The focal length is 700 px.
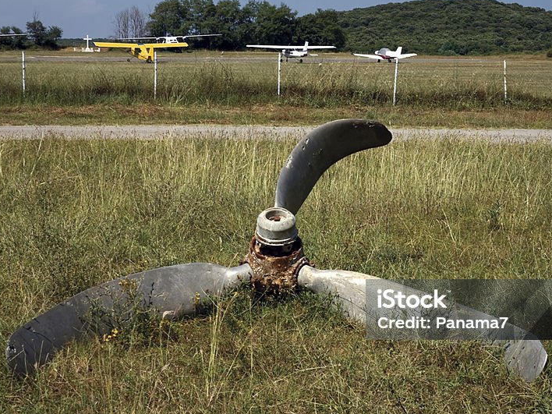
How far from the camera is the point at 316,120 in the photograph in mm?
19114

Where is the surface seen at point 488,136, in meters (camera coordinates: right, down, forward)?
(4.76, -1.59, 15.63)

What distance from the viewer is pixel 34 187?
28.1ft

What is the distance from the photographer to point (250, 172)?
9.11 m

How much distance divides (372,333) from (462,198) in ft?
14.0

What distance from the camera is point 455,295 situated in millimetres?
5336

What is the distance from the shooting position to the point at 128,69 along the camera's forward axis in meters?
46.1

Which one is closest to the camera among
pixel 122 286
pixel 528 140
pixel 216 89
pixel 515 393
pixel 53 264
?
pixel 515 393

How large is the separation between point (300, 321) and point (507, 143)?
33.1ft

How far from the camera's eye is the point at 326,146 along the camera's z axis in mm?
5692

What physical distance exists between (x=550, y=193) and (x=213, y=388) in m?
6.29

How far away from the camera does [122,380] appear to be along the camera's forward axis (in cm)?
402

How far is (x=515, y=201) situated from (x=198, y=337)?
4.98 m

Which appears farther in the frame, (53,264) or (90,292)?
(53,264)

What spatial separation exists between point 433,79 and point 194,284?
92.3 ft

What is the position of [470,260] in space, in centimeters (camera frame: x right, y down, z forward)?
(177, 48, 633)

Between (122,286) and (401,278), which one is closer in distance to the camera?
(122,286)

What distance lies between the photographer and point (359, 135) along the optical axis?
566 centimetres

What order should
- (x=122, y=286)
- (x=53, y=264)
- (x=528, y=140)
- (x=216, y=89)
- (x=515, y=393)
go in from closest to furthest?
(x=515, y=393), (x=122, y=286), (x=53, y=264), (x=528, y=140), (x=216, y=89)

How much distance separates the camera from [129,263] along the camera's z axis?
607 cm

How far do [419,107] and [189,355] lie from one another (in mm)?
17934

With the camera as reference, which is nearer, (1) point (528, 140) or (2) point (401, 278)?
(2) point (401, 278)

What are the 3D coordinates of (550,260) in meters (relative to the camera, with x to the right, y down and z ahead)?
(2.42, 0.47, 6.10)
